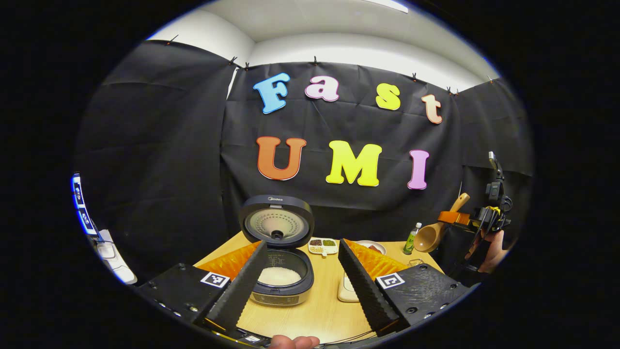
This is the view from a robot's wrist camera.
Find the small green-labelled bottle. Give the pixel, then the depth in centimetres. Write "not visible" for anything that's not in the picture.
[411, 240], 60cm
Can the camera see the round dark-grey rice cooker right now? (Y/N)
Y.
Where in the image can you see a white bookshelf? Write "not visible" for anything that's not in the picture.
not visible
What's the camera's distance to the surface at [175, 168]? A rough figure will do.
66cm.
